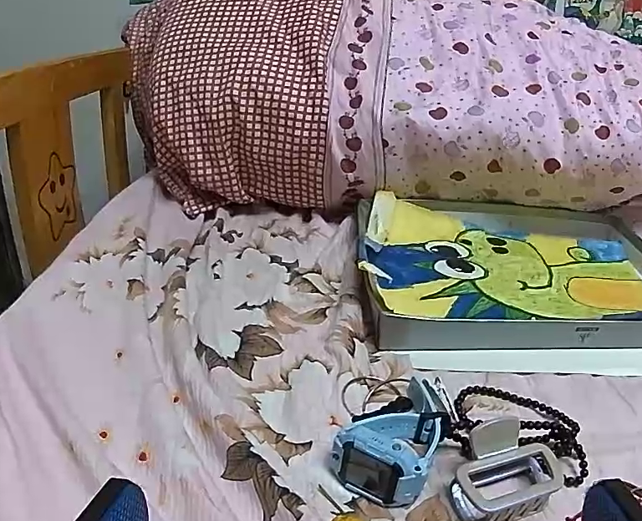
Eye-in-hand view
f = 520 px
Where along the depth axis is the shallow grey box near (540, 336), counting from the camera?

0.398 metres

From where this photo was taken, how far away is the rolled pink dotted quilt near (483, 107)?

0.530 metres

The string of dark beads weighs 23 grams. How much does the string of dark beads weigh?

The string of dark beads weighs 23 grams.

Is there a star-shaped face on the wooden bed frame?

Yes, there is a smiling star on the wooden frame.

What depth does the camera see the blue watch near (381, 452) at?

0.263 metres

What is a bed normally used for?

Sleeping or resting

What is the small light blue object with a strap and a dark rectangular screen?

It is a watch.

how far the blue watch near (381, 452) from the shallow grey box near (540, 336)

0.207 metres

